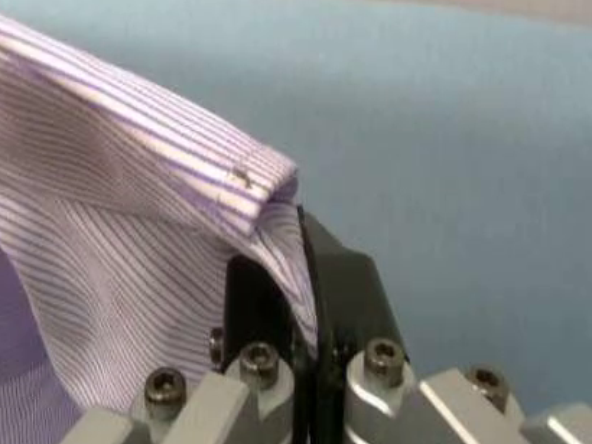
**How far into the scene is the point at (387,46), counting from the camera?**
45.0 centimeters.

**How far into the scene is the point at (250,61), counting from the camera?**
47.8 centimeters.

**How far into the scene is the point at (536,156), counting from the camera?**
41.1 centimeters.

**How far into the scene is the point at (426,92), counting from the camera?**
43.4 centimeters.

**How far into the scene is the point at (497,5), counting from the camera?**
45.5 centimeters.

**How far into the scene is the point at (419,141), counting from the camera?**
43.8 centimeters.

